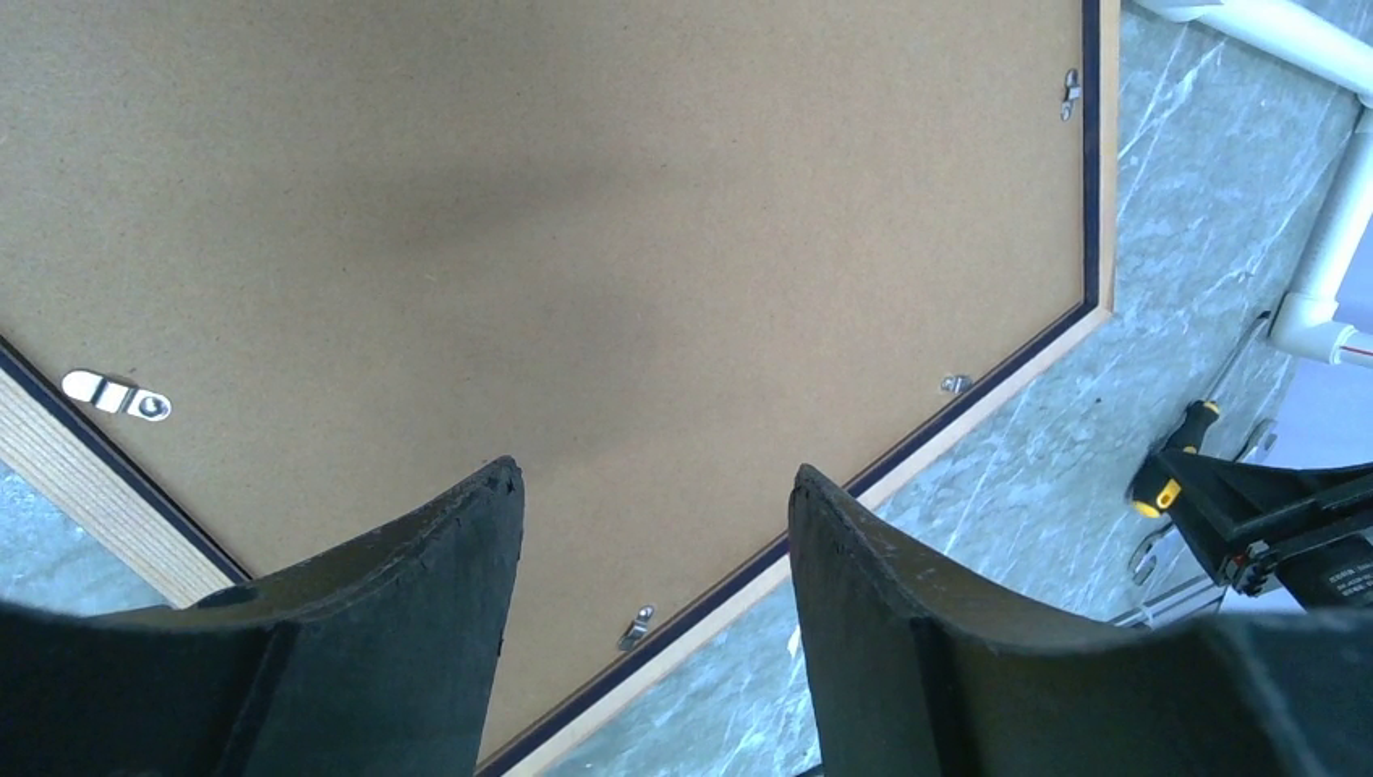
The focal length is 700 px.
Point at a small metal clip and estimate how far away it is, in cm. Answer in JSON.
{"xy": [637, 630], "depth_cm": 30.8}
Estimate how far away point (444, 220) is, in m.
0.207
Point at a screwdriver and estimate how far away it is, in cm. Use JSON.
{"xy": [1156, 489], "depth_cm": 54.5}
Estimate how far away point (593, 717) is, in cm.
30.6
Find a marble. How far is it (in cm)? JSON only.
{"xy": [1237, 125], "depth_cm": 44.4}
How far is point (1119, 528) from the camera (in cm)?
56.9
